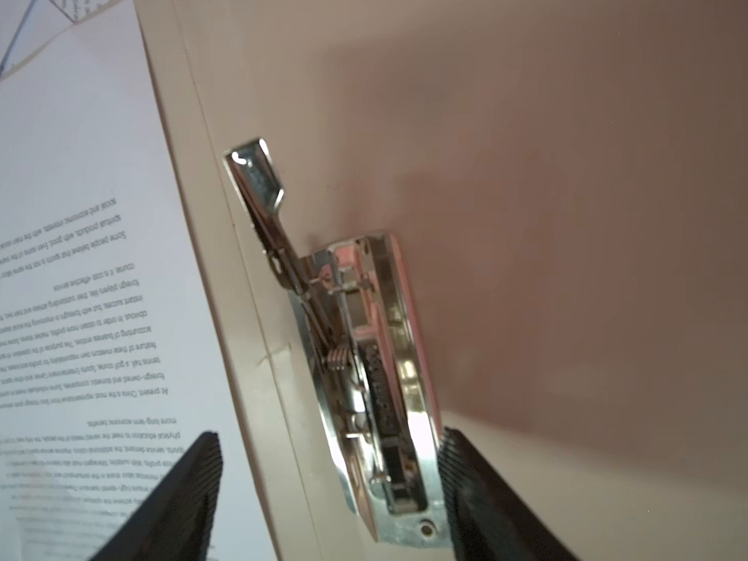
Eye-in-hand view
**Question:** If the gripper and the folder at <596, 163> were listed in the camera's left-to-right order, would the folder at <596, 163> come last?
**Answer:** Yes

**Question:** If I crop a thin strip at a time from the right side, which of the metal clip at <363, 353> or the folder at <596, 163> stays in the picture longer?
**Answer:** The metal clip

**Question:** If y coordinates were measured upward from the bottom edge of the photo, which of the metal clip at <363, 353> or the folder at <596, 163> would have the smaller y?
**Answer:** The metal clip

